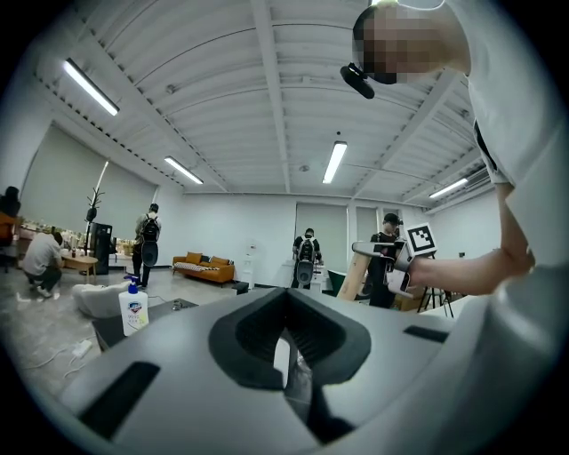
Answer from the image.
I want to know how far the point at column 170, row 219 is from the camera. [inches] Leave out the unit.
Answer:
141.6
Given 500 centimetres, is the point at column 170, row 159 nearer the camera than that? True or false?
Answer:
true
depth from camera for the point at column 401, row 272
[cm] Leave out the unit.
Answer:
22.1
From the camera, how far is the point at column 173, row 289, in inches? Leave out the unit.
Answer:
85.4
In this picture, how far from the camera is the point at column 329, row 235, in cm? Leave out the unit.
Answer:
372.0
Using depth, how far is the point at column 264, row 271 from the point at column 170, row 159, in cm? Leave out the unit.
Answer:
337.7
